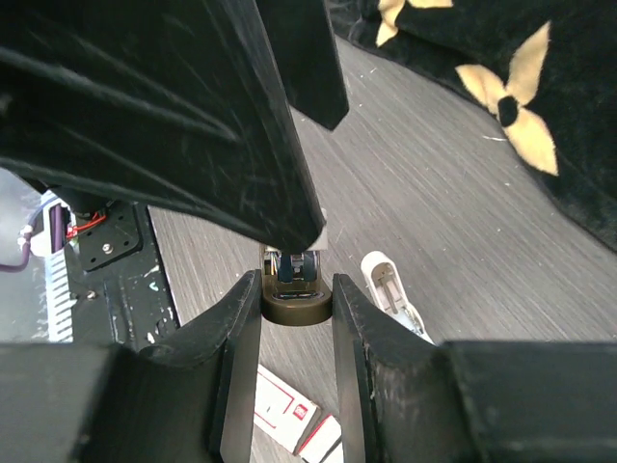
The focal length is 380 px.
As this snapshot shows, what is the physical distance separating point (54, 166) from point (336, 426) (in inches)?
10.37

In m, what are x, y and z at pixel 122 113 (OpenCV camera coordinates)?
(-0.036, -0.025, 0.076)

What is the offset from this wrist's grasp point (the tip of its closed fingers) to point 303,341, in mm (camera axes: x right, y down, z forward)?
(2, 74, 179)

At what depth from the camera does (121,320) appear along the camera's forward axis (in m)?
0.375

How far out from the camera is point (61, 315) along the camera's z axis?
1.281 feet

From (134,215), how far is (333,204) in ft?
0.760

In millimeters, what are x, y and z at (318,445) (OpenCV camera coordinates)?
(11, 152, 272)

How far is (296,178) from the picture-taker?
0.084 m

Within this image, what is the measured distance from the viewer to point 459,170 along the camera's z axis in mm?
386

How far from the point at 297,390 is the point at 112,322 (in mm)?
201

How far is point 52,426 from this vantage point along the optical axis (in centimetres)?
3.0

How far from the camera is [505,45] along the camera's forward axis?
0.339m

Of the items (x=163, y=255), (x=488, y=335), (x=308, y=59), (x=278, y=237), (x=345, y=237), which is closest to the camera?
(x=278, y=237)

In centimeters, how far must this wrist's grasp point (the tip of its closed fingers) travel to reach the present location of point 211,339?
7.0

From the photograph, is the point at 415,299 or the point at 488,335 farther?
the point at 415,299

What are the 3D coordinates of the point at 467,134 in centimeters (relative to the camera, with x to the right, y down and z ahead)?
(17.7, -11.0, 40.8)

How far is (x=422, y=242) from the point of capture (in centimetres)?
35.3

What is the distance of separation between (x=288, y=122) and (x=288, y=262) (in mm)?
62

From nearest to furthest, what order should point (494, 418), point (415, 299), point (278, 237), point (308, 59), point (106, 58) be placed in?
point (494, 418) → point (106, 58) → point (278, 237) → point (308, 59) → point (415, 299)

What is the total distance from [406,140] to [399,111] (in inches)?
1.89

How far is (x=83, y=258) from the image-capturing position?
1.381 ft

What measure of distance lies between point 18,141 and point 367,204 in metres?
0.337

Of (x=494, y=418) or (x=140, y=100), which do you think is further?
(x=140, y=100)

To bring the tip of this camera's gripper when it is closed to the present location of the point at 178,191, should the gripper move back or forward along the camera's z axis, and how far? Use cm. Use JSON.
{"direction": "back", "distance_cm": 6.1}

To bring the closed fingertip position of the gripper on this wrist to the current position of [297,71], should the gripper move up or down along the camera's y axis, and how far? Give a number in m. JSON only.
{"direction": "up", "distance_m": 0.079}

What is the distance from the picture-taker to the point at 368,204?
388mm

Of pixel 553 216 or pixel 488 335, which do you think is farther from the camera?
pixel 553 216
